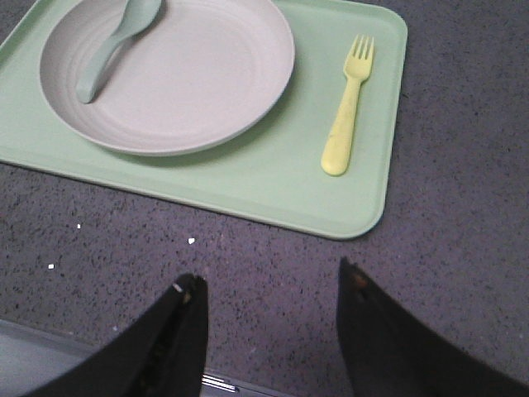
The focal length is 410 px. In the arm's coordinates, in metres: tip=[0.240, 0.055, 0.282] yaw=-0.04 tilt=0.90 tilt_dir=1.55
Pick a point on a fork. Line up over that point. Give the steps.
Fork: at (359, 61)
Where the gripper would land: (278, 375)
Error right in the picture ~ 0.086 m
Error up in the picture ~ 0.274 m
Picture right, in the arm's axes = (cos(yaw), sin(yaw)) = (cos(-0.04), sin(-0.04)) = (0.999, -0.040)
Picture up, in the arm's axes = (-sin(yaw), cos(yaw)) = (0.040, 0.999)
Move = error right * picture right + error up * picture up = 0.086 * (0.999, -0.040) + 0.274 * (0.040, 0.999) = (0.097, 0.270) m
New position = tip + move = (0.240, 0.055) + (0.097, 0.270) = (0.337, 0.325) m
Distance to move = sqrt(0.097**2 + 0.270**2) = 0.287 m
Lined up before moving (within 0.02 m)? 0.287 >= 0.02, so no
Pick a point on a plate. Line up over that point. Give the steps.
Plate: at (197, 78)
Where the gripper would land: (278, 375)
Error right in the picture ~ -0.069 m
Error up in the picture ~ 0.256 m
Picture right, in the arm's axes = (cos(yaw), sin(yaw)) = (cos(-0.04), sin(-0.04)) = (0.999, -0.040)
Picture up, in the arm's axes = (-sin(yaw), cos(yaw)) = (0.040, 0.999)
Move = error right * picture right + error up * picture up = -0.069 * (0.999, -0.040) + 0.256 * (0.040, 0.999) = (-0.059, 0.259) m
New position = tip + move = (0.240, 0.055) + (-0.059, 0.259) = (0.181, 0.314) m
Distance to move = sqrt((-0.059)**2 + 0.259**2) = 0.266 m
Lined up before moving (within 0.02 m)? 0.266 >= 0.02, so no
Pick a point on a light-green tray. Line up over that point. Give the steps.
Light-green tray: at (265, 177)
Where the gripper would land: (278, 375)
Error right in the picture ~ -0.006 m
Error up in the picture ~ 0.149 m
Picture right, in the arm's axes = (cos(yaw), sin(yaw)) = (cos(-0.04), sin(-0.04)) = (0.999, -0.040)
Picture up, in the arm's axes = (-sin(yaw), cos(yaw)) = (0.040, 0.999)
Move = error right * picture right + error up * picture up = -0.006 * (0.999, -0.040) + 0.149 * (0.040, 0.999) = (0.000, 0.149) m
New position = tip + move = (0.240, 0.055) + (0.000, 0.149) = (0.240, 0.204) m
Distance to move = sqrt(0.000**2 + 0.149**2) = 0.149 m
Lined up before moving (within 0.02 m)? 0.149 >= 0.02, so no
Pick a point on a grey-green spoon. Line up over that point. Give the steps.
Grey-green spoon: at (140, 12)
Where the gripper would land: (278, 375)
Error right in the picture ~ -0.131 m
Error up in the picture ~ 0.341 m
Picture right, in the arm's axes = (cos(yaw), sin(yaw)) = (cos(-0.04), sin(-0.04)) = (0.999, -0.040)
Picture up, in the arm's axes = (-sin(yaw), cos(yaw)) = (0.040, 0.999)
Move = error right * picture right + error up * picture up = -0.131 * (0.999, -0.040) + 0.341 * (0.040, 0.999) = (-0.117, 0.346) m
New position = tip + move = (0.240, 0.055) + (-0.117, 0.346) = (0.123, 0.401) m
Distance to move = sqrt((-0.117)**2 + 0.346**2) = 0.365 m
Lined up before moving (within 0.02 m)? 0.365 >= 0.02, so no
